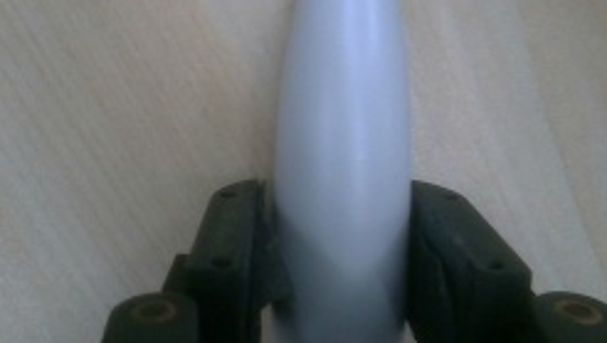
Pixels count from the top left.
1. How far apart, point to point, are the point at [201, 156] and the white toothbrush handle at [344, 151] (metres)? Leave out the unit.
0.041
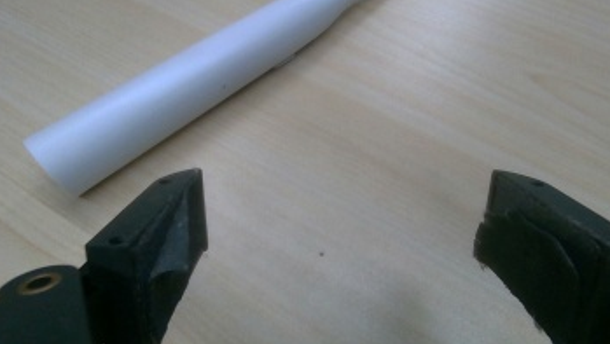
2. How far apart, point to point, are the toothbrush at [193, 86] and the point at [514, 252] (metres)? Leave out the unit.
0.125
